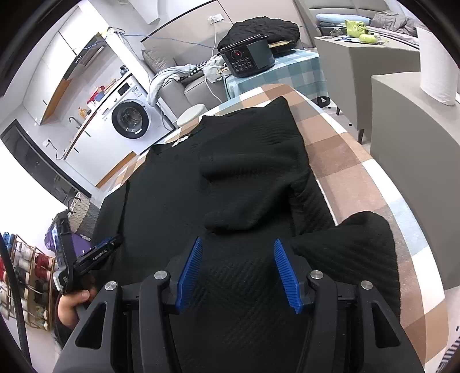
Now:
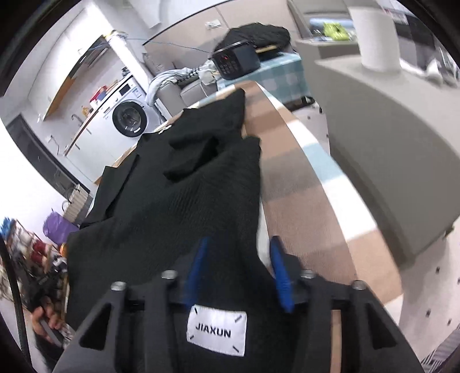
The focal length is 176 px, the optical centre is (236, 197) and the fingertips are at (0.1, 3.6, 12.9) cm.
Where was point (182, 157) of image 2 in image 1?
[218, 191]
